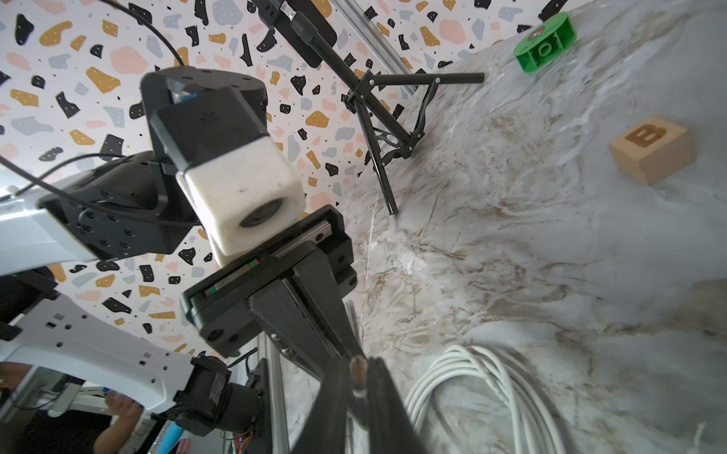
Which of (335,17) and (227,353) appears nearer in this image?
(227,353)

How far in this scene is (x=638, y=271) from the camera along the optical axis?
0.567ft

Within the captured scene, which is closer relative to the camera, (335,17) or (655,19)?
(655,19)

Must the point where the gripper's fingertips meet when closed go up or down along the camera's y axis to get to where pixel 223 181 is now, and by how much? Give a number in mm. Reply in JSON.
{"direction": "up", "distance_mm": 63}

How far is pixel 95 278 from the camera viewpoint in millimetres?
593

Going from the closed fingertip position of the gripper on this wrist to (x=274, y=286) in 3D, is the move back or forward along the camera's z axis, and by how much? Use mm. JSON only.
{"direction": "forward", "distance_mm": 36}

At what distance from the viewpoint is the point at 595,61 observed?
0.941 feet

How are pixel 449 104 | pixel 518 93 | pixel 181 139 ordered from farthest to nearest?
pixel 449 104 > pixel 518 93 > pixel 181 139

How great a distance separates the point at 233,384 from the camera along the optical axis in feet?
1.456

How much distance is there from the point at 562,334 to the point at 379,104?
1.325ft

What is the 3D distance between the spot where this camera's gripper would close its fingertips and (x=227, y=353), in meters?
0.096

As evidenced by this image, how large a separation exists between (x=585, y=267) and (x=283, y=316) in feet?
0.741

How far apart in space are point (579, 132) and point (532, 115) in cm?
7.2

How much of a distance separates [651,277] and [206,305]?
0.891 ft

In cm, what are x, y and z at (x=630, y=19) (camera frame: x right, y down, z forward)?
(30.1, -21.2, 28.0)

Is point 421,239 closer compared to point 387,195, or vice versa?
point 421,239

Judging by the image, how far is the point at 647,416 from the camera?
0.461 feet

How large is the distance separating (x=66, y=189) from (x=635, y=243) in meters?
0.409

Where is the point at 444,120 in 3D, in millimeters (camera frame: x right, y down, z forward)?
(163, -186, 482)

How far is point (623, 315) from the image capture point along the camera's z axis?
0.167m

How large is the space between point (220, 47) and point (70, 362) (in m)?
0.605

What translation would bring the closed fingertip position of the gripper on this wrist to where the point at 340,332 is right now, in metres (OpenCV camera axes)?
(-0.010, 0.000, 0.032)

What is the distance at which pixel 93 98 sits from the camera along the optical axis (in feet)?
1.750

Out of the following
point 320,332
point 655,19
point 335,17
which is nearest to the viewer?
point 320,332

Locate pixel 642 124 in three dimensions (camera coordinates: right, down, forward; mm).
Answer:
(213, -71, 190)

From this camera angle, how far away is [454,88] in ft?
1.694

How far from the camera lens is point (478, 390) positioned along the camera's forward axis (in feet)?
0.687
